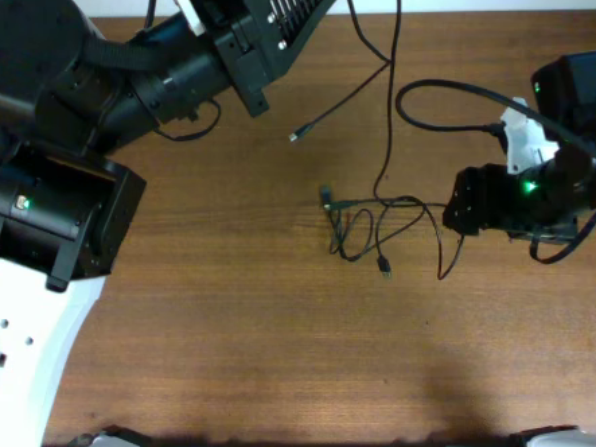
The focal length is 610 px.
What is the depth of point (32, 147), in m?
0.399
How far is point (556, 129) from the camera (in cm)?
51.8
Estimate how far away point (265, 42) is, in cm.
41.0
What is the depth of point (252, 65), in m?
0.430
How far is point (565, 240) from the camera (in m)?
0.619
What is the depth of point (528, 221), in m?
0.576
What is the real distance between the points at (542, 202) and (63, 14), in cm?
41.9
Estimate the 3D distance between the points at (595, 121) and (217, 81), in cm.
27.2
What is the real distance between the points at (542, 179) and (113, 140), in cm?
36.4
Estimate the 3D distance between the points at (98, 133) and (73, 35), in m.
0.087
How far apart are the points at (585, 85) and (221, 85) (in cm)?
29.5
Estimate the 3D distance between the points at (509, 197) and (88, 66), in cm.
41.3
